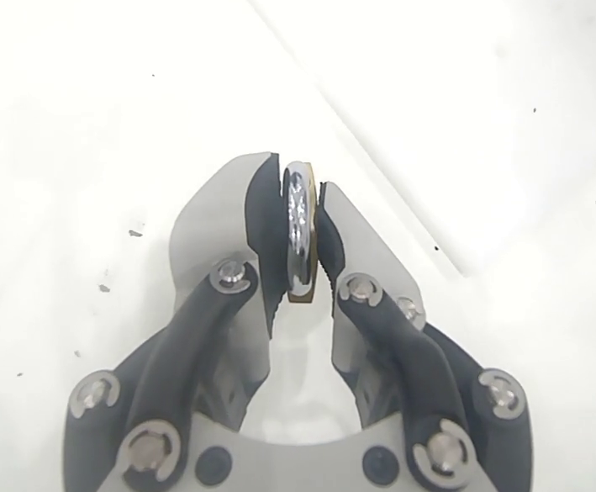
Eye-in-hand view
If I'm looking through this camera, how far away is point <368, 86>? 18.2cm.
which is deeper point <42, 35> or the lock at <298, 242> Point <42, 35>.
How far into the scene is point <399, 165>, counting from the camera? 18.3cm.
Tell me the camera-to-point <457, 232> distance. 18.6cm.
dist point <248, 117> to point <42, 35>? 9.6cm.
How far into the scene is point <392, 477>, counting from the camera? 6.5cm.
